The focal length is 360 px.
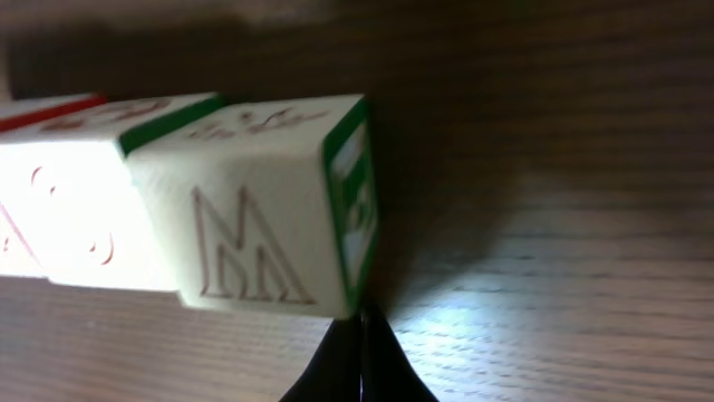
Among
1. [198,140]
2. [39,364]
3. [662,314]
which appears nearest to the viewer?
[198,140]

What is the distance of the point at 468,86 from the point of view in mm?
65

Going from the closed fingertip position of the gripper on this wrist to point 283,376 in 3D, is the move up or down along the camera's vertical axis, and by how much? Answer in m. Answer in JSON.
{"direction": "down", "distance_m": 0.022}

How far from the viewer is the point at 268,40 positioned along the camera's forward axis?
6.9 centimetres

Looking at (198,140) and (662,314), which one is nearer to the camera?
(198,140)

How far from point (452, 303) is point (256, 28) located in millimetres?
74

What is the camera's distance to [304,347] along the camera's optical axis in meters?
0.107

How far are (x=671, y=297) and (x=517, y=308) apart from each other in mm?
30

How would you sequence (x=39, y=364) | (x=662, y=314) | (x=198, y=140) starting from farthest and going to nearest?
(x=39, y=364), (x=662, y=314), (x=198, y=140)

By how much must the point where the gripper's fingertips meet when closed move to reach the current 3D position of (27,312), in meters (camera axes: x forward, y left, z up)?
(0.038, 0.121, -0.007)

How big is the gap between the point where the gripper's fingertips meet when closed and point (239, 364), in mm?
48

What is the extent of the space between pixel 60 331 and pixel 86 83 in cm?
10.4

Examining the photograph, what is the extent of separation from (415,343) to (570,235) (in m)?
0.047

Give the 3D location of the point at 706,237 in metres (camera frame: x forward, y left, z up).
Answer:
(0.067, -0.066, -0.007)

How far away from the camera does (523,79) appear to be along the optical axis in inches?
2.44

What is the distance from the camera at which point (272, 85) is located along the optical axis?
2.85 inches

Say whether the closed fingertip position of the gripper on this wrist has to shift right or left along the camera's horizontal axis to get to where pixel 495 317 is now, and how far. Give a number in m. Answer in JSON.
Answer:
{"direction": "right", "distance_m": 0.034}

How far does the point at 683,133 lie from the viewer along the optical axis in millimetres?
60

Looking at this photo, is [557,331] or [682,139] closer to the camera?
[682,139]

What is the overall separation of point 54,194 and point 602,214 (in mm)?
98

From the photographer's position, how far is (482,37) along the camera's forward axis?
0.199 ft

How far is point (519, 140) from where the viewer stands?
67mm

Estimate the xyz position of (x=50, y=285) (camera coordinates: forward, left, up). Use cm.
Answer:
(12.2, 10.3, -2.9)

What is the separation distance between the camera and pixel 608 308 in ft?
0.257

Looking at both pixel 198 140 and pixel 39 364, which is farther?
pixel 39 364

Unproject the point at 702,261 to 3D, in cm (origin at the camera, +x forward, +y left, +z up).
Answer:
(6.9, -6.7, -1.2)

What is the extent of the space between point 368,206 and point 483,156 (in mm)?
24
